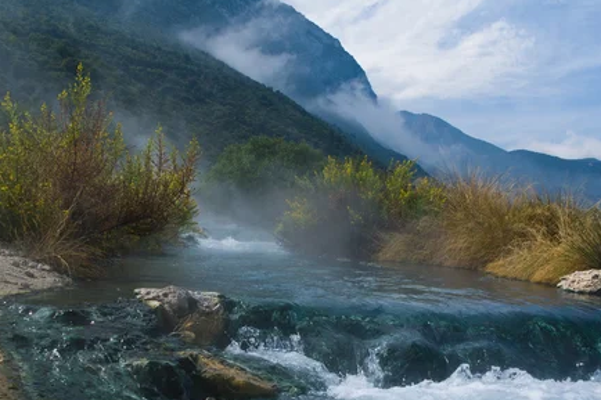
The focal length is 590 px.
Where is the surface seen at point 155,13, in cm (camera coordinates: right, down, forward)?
(-1921, -2488, 8096)

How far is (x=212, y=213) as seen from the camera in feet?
98.8

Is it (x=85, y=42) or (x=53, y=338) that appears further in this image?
(x=85, y=42)

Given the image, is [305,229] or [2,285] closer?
[2,285]

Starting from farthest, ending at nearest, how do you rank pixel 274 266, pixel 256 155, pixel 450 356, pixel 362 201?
pixel 256 155 > pixel 362 201 > pixel 274 266 > pixel 450 356

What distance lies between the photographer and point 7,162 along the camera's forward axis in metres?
7.53

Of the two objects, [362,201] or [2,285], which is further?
[362,201]

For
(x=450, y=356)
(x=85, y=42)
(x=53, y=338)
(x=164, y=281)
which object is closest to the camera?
(x=53, y=338)

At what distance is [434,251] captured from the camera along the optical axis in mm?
12745

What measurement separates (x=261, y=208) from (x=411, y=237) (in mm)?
15201

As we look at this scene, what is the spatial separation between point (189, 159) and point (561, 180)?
760 centimetres

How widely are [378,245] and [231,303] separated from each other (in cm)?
833

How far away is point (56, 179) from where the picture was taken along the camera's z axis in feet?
25.2

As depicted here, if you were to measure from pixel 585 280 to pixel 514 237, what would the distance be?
8.44 feet

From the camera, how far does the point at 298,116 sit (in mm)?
54241

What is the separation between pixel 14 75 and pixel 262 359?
3438 centimetres

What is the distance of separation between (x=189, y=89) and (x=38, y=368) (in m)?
44.6

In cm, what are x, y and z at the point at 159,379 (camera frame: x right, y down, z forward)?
(-95, 122, 403)

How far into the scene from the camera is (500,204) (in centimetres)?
1172

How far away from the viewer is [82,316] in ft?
17.2

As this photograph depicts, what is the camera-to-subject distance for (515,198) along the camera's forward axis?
11841mm

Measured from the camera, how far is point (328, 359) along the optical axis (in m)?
5.37

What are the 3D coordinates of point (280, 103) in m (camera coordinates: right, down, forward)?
(-1.87, -9.19, 56.75)
